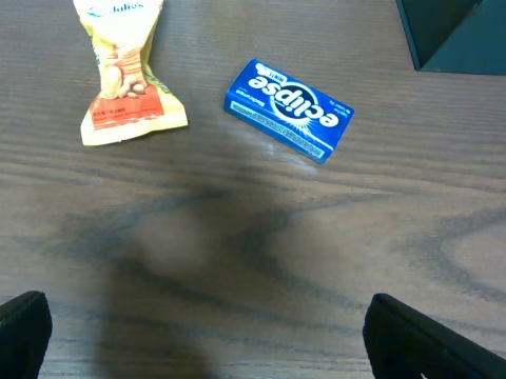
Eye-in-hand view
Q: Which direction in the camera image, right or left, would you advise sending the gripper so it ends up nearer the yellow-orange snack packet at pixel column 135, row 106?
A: left
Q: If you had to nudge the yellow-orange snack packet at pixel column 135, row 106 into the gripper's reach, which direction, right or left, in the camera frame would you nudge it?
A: right
